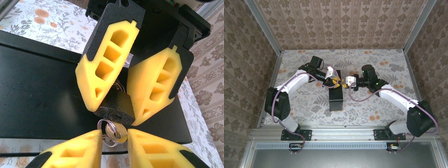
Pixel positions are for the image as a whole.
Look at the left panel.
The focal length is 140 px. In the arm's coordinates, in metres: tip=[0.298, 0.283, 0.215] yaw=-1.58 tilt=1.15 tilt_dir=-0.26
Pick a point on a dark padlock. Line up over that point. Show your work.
Dark padlock: at (117, 105)
Where the gripper would land: (114, 135)
Error right in the picture ≈ -0.002 m
Error up in the picture ≈ 0.019 m
Picture right, in the arm's axes = (cos(yaw), sin(yaw)) = (cos(-1.58), sin(-1.58)) = (-0.009, -1.000)
Picture up, in the arm's axes = (-sin(yaw), cos(yaw)) = (1.000, -0.009)
Move = error right × picture right + error up × picture up = -0.002 × (-0.009, -1.000) + 0.019 × (1.000, -0.009) = (0.019, 0.002) m
Target = tip + move = (0.298, 0.283) + (0.019, 0.002) = (0.317, 0.285) m
Length of the move = √(0.019² + 0.002²) = 0.019 m
Lined up before moving (within 0.02 m)? 0.019 < 0.02, so yes
